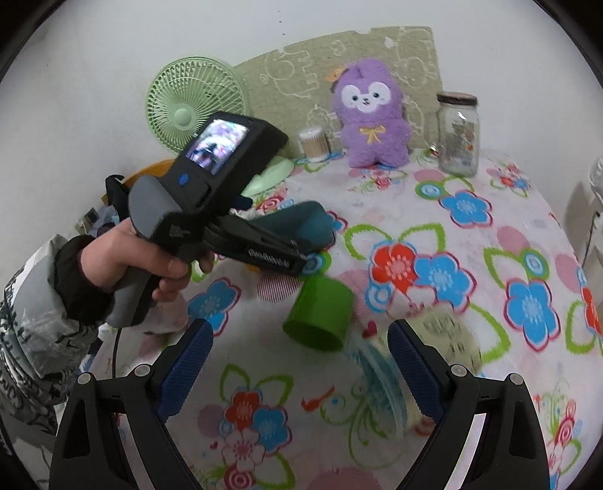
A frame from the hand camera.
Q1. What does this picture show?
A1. A hand holds a black gripper device with a small screen over a table with a floral covering, where there are cups, a purple plush toy, a glass jar and a green fan.

Q2. How far from the camera would you say the green cup at [320, 315] is (centimeters)?
A2. 16.8 cm.

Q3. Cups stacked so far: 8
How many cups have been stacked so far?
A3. 8 cups

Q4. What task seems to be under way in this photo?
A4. handling cups with grippers

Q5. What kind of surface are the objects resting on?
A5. a table with a floral cloth

